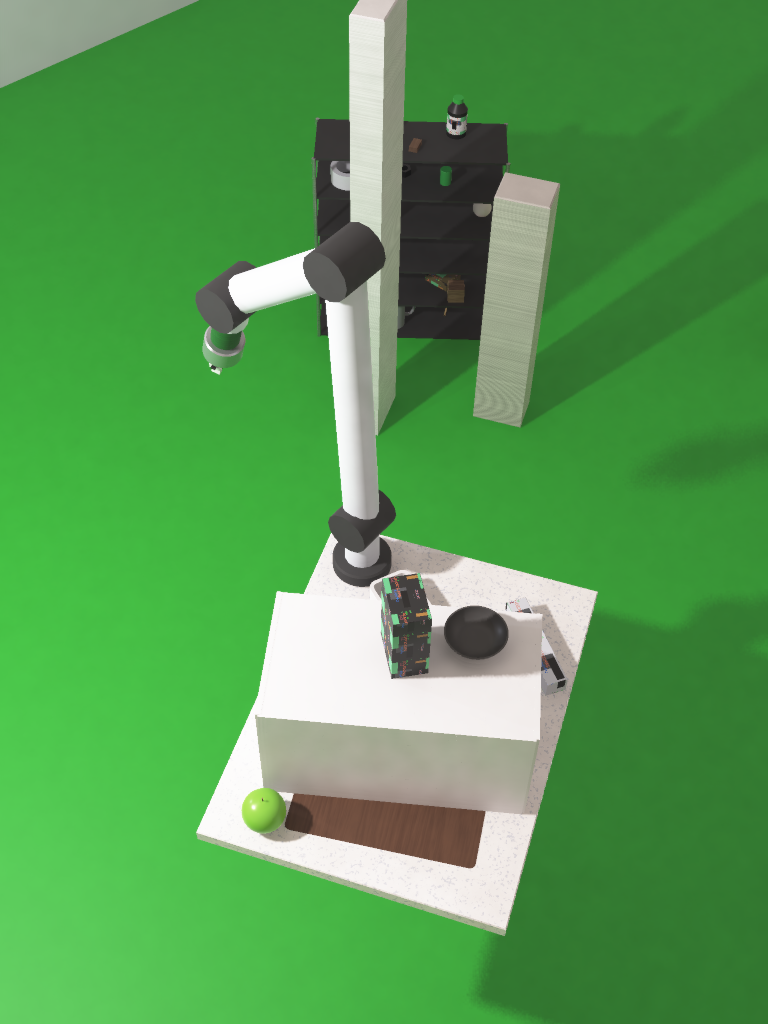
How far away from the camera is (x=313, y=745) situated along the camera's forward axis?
89.13 inches

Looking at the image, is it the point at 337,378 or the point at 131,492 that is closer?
the point at 337,378

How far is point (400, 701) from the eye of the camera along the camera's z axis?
2.229 meters

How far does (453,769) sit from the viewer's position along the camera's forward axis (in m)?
2.283

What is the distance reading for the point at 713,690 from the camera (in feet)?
11.223

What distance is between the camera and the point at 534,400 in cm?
409.0

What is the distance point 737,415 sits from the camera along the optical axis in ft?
13.325

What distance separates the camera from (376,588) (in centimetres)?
267.1

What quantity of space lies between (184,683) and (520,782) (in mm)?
1350

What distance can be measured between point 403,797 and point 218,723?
1061mm

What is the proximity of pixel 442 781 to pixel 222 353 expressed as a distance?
905 mm

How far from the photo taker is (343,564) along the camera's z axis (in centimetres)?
270.3

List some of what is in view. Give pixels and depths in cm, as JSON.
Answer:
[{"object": "bowl", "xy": [476, 632], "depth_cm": 231.7}]

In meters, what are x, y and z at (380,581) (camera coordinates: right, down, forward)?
(-0.007, 0.141, 2.661)

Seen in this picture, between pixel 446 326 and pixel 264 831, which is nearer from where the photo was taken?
pixel 264 831

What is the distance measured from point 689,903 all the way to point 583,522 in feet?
3.784

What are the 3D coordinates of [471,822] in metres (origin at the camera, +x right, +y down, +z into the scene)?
(0.159, 0.564, 2.375)
